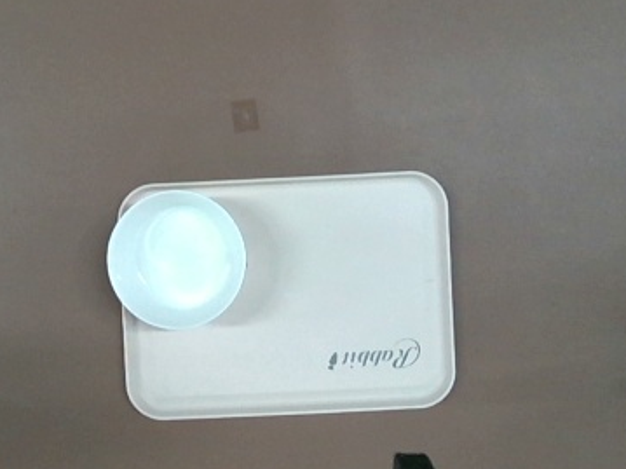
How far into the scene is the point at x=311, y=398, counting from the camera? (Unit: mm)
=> 640 millimeters
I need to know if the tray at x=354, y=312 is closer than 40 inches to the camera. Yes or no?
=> yes
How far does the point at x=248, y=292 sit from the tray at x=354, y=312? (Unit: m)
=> 0.101 meters
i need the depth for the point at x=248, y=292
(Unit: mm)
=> 633 millimeters
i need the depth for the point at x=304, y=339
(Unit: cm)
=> 63.8 centimeters
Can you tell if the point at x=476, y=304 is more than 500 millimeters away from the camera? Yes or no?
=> yes
